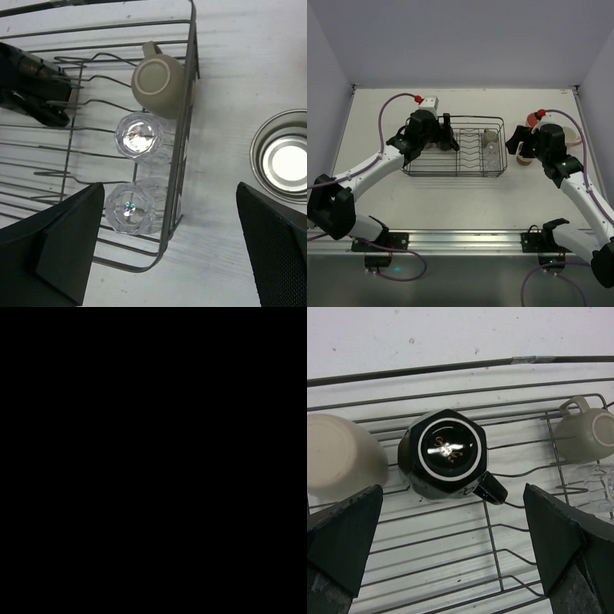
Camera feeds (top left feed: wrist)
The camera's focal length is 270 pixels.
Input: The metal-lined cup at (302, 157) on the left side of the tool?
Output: No
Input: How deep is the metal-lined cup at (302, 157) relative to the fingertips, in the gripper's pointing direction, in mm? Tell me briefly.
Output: To be level with the metal-lined cup at (302, 157), the gripper must still advance 89 mm.
